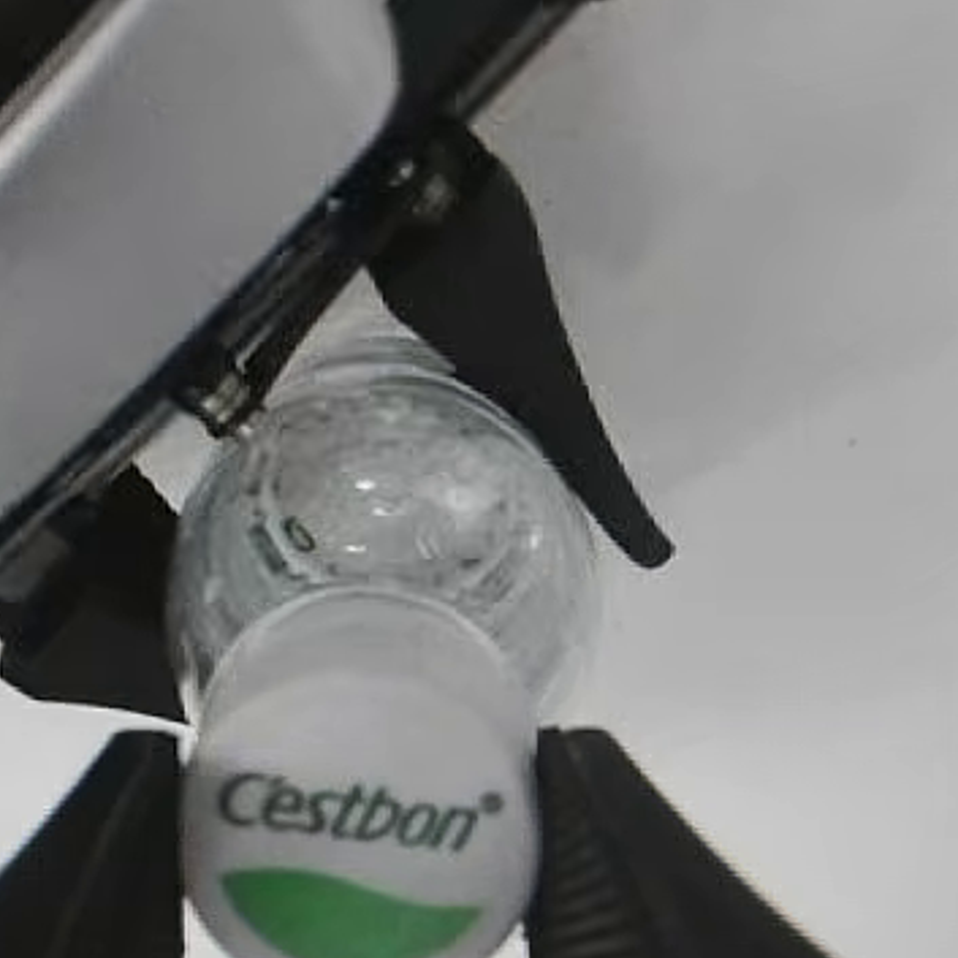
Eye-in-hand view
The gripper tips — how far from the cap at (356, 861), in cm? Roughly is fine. 1 centimetre
